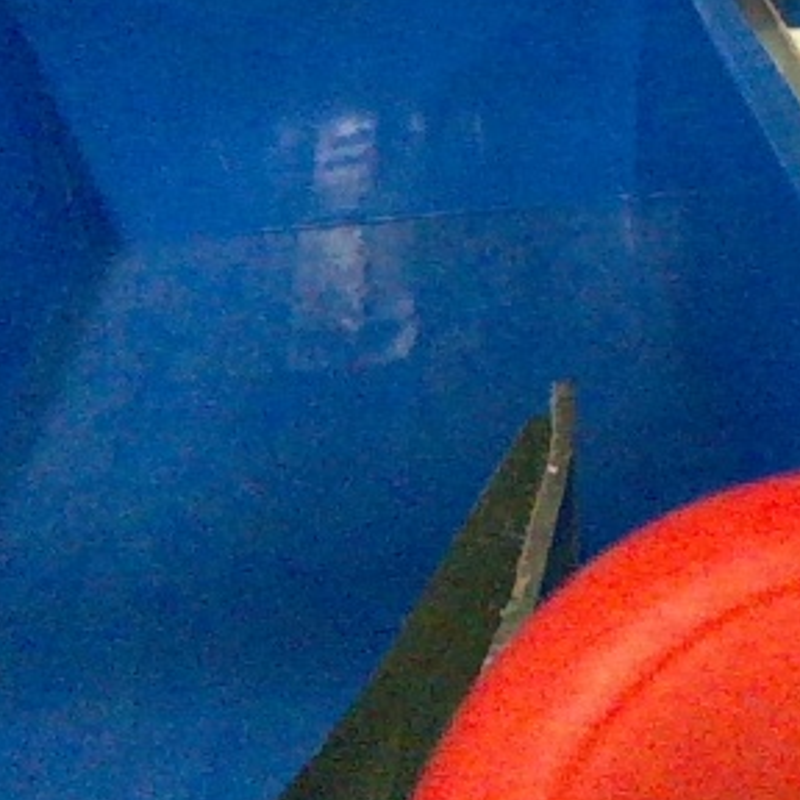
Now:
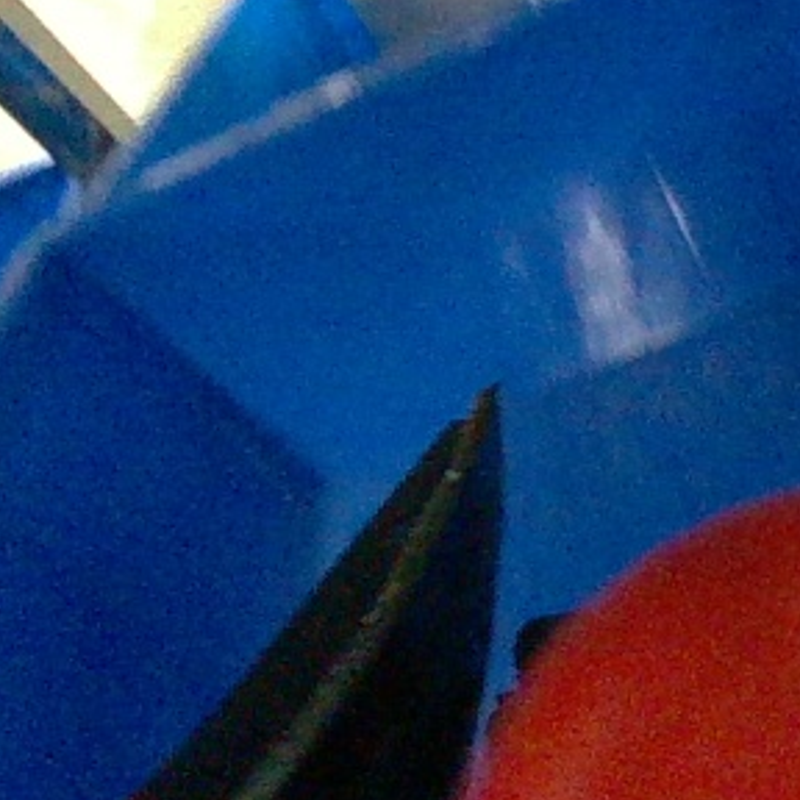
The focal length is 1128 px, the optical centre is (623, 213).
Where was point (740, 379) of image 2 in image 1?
[479, 257]
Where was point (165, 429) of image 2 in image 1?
[15, 141]
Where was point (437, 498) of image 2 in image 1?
on the gripper
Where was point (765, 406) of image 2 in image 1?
[491, 279]
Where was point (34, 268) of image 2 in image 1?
out of view
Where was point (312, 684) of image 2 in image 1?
on the gripper
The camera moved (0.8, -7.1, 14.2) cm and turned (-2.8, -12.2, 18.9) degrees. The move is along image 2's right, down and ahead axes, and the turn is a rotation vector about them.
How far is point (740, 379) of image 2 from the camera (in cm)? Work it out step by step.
Same point in image 1: (479, 257)
Lens distortion: small
Corrected for the turn = (479, 257) rotated by (2.8, 12.2, -18.9) degrees = (729, 207)
Disparity in y = 207 − 379 = -172 px
Pixels from centre = 207 − 213 = -6 px
Depth = (focal length × move down − pixels from centre × move ahead) ÷ disparity = (1128 × (-7.1) − (-6) × 14.2) ÷ (-172) = (-8008.8 − (-85.2)) ÷ (-172) = -7923.6 ÷ (-172) = 46.1 cm
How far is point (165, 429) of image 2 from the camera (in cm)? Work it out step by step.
Same point in image 1: (15, 141)
Lens distortion: small
Corrected for the turn = (15, 141) rotated by (2.8, 12.2, -18.9) degrees = (293, 242)
Disparity in y = 242 − 429 = -187 px
Pixels from centre = 242 − 213 = 29 px
Depth = (focal length × move down − pixels from centre × move ahead) ÷ disparity = (1128 × (-7.1) − 29 × 14.2) ÷ (-187) = (-8008.8 − 411.8) ÷ (-187) = -8420.6 ÷ (-187) = 45.0 cm
